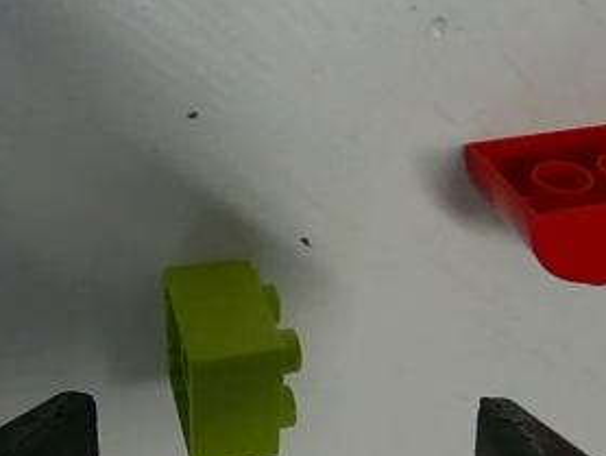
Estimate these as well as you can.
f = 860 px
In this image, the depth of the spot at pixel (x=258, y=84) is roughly 0.170 meters.
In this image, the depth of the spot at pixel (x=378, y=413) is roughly 0.231 meters.
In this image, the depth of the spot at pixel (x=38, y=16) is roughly 0.152 meters.
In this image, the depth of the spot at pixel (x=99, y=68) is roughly 0.159 meters.
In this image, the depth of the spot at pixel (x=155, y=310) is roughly 0.192 meters.
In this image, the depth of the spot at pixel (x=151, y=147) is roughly 0.170 meters.
